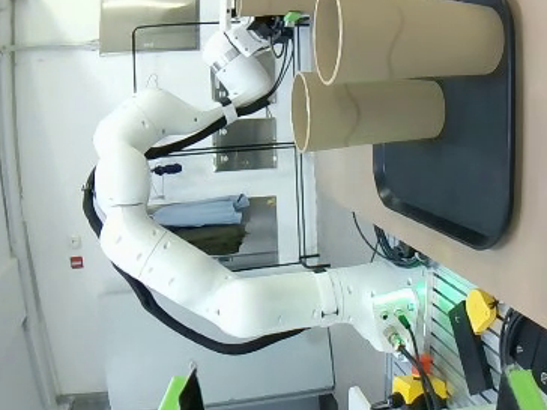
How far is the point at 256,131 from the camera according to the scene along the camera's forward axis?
13.951ft

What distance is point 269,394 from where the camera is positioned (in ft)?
15.10

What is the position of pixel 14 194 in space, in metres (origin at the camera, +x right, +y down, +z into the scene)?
(-2.118, -0.104, 4.122)

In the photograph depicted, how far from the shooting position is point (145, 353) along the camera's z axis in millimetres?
4457

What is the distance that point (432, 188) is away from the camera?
0.62 meters

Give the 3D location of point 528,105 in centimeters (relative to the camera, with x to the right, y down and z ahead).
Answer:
(21.3, -8.7, 42.2)

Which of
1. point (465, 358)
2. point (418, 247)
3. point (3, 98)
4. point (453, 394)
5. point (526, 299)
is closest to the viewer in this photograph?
point (526, 299)

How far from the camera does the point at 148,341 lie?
14.589 ft

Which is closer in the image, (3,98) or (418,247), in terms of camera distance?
(418,247)

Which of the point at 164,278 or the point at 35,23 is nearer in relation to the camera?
the point at 164,278

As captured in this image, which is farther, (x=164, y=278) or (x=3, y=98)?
(x=3, y=98)

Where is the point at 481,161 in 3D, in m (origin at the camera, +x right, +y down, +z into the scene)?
(0.200, -0.044, 0.502)

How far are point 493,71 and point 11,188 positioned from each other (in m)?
4.32

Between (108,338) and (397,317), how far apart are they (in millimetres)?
3923

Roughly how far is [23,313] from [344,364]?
8.967 feet

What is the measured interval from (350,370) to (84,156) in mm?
2744

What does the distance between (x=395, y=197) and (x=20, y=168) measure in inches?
166.73

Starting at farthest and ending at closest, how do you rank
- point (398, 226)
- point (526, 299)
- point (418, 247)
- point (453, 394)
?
point (453, 394)
point (398, 226)
point (418, 247)
point (526, 299)

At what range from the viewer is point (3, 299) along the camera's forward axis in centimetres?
385.7

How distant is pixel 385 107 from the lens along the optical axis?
0.54 metres

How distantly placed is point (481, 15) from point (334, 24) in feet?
0.43

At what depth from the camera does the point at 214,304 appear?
0.98 meters

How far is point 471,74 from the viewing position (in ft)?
1.66
